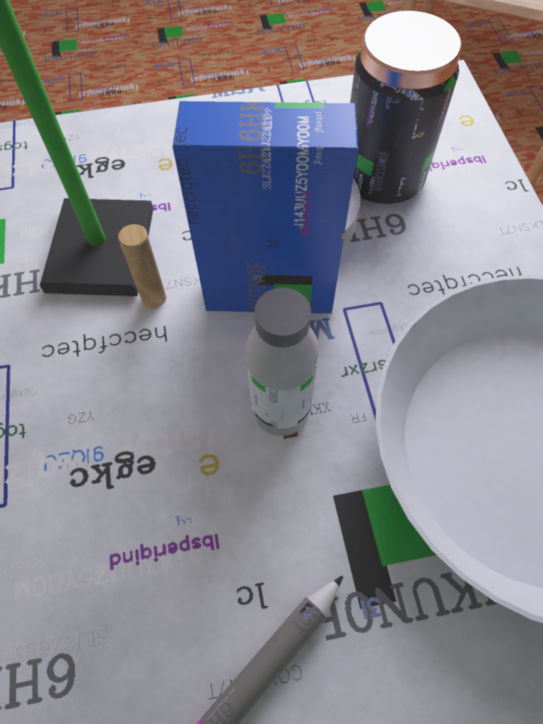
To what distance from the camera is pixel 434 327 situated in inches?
16.45

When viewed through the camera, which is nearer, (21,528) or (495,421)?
(21,528)

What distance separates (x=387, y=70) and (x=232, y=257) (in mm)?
170

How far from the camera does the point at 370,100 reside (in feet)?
1.395

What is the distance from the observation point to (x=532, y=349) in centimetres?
43.9

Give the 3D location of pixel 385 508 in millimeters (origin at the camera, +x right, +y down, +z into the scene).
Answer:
(78, 99, 388)

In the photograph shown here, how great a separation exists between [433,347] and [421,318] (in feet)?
0.104

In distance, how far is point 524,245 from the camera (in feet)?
1.607

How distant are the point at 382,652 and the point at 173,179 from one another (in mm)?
421

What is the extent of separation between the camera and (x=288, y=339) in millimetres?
302

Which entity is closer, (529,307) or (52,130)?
(52,130)

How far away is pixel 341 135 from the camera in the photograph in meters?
0.315

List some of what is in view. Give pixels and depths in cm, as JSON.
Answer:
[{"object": "bottle", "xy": [281, 362], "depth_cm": 32.0}, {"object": "jar", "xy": [401, 102], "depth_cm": 41.3}]

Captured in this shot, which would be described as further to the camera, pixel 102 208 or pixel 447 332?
pixel 102 208

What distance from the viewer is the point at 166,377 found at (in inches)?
17.12

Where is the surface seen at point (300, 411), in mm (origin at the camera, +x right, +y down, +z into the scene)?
(20, 33, 382)

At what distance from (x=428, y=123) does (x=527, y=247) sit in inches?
5.56

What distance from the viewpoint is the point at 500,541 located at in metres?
0.373
